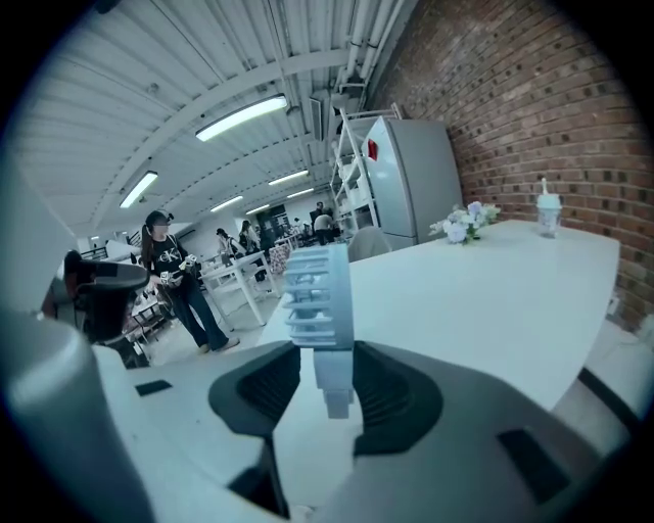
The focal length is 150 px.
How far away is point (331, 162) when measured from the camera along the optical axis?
10.092 ft

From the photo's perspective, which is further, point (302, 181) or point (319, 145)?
point (302, 181)

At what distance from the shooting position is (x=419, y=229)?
38.13 inches

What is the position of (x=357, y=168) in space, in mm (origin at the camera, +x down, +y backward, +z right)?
(-1063, -1534, 332)

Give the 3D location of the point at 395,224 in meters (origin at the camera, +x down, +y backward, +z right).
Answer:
(-0.315, -1.148, 0.547)

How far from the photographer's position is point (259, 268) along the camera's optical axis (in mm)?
2141

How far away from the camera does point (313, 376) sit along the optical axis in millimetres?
190

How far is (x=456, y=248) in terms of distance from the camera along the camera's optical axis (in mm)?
441

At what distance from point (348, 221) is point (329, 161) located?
1525 millimetres

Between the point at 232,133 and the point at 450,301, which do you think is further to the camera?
the point at 232,133

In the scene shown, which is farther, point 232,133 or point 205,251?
point 205,251

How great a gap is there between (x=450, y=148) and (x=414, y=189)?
52.9cm

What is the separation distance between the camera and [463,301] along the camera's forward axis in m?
0.23

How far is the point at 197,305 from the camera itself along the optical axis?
4.485ft

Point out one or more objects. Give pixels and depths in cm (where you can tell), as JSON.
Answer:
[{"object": "person", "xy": [184, 291], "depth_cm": 132.2}, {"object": "fan", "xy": [320, 302]}]

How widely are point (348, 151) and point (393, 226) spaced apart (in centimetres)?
160.0

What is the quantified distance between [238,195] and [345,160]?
3.66 meters

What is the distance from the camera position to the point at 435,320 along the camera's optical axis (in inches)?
8.80
